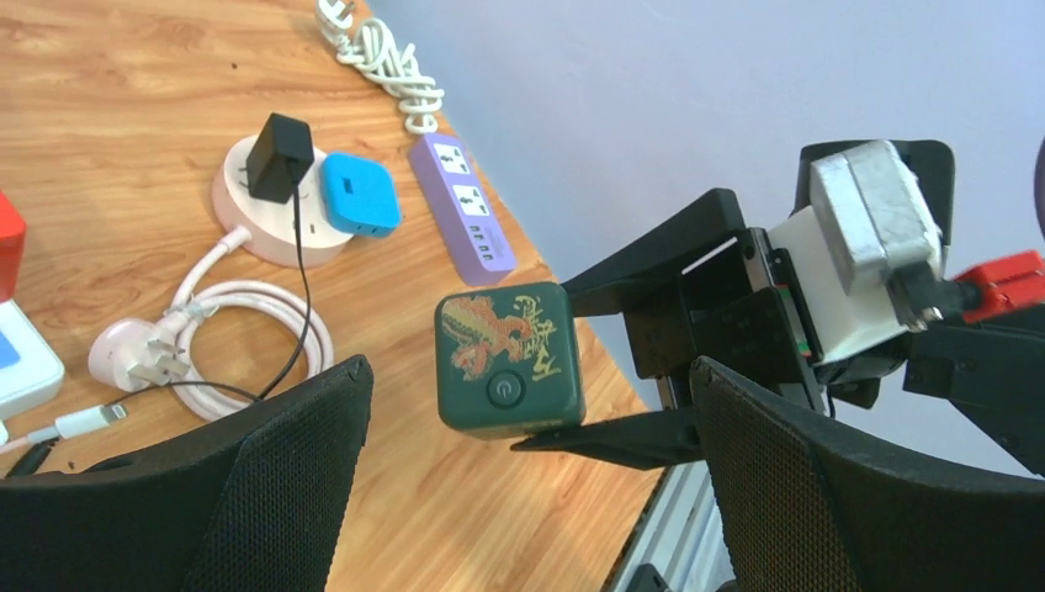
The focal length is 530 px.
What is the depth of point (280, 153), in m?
0.330
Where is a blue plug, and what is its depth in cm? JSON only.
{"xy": [357, 185], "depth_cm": 40.7}
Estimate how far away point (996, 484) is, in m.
0.061
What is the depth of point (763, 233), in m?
0.221
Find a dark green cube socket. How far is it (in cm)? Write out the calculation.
Location: (505, 336)
Opposite edges: (436, 371), (577, 353)
Size in the image = √((577 − 436)² + (371 − 353)²) = 142 px
Real size ≈ 5.6 cm
Distance = focal length × real size ÷ size in the image = 530 × 5.6 ÷ 142 = 20.9 cm
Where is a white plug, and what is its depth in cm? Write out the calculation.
Location: (132, 360)
Opposite edges: (128, 319), (143, 387)
Size in the image = √((143 − 128)² + (387 − 319)²) = 70 px
Real size ≈ 3.6 cm
Distance = focal length × real size ÷ size in the image = 530 × 3.6 ÷ 70 = 27.3 cm
